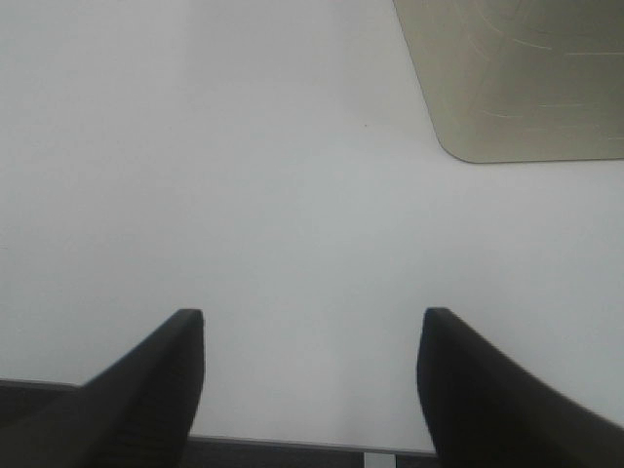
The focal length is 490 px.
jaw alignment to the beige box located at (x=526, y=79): right 15.6 centimetres / up 3.9 centimetres
